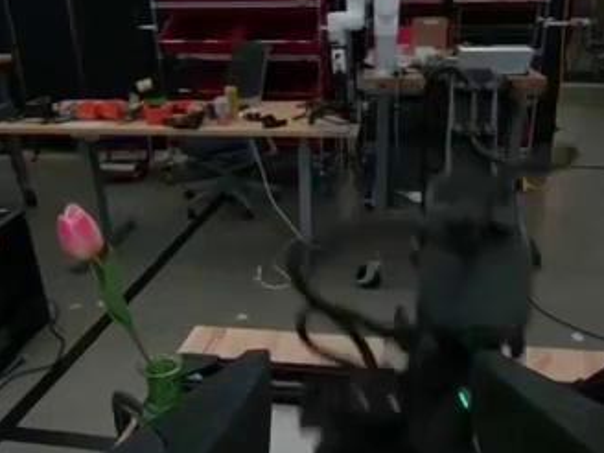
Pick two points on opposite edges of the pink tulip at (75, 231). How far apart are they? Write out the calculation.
Physical span ~ 4.8 cm
Edges: (58, 215), (99, 255)
Span in the image = sqrt((99 - 58)**2 + (255 - 215)**2) = 57 px
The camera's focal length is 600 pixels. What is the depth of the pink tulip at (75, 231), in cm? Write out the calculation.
Distance = focal length * physical span / span in the image = 600 * 4.8 / 57 = 50.5 cm
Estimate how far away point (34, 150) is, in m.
5.311
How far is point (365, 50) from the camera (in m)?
2.678
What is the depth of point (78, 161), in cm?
506.3
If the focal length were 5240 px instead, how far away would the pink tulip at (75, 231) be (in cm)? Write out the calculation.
Distance = focal length * physical span / span in the image = 5240 * 4.8 / 57 = 441.3 cm
